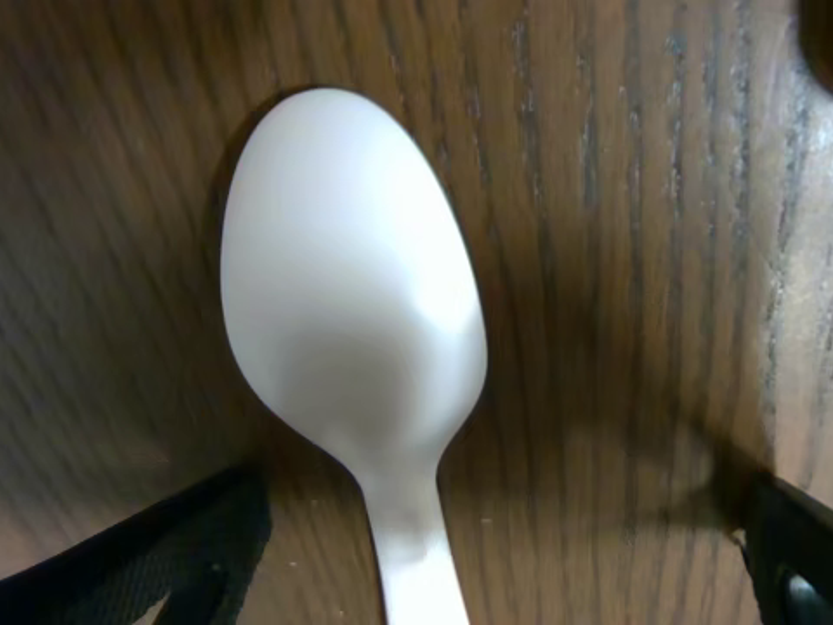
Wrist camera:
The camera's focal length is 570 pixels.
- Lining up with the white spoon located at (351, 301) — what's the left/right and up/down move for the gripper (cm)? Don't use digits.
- Left two centimetres and up four centimetres
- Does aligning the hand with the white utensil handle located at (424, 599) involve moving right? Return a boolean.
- False
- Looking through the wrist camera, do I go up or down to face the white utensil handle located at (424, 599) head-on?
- Down
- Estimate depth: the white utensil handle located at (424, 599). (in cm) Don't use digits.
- Eleven centimetres
